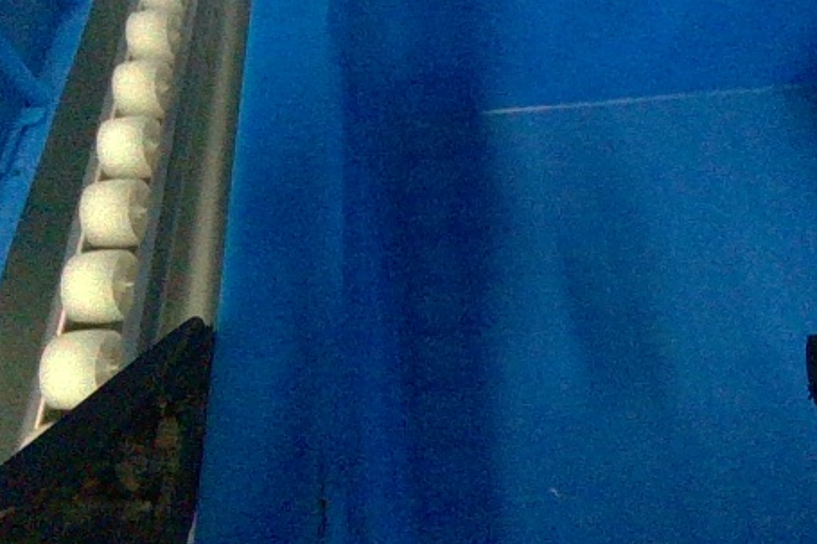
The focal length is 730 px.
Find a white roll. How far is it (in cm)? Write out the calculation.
Pixel: (114, 205)
Edge pixels: (114, 180), (114, 246)
Size in the image = 246 − 180 = 66 px
True size ≈ 2.9 cm
Distance from the camera = focal length × true size ÷ size in the image = 730 × 2.9 ÷ 66 = 32.1 cm
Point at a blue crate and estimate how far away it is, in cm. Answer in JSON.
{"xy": [636, 88], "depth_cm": 31.6}
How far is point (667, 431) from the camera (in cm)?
25.0
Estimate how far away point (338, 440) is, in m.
0.09
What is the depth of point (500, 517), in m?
0.23
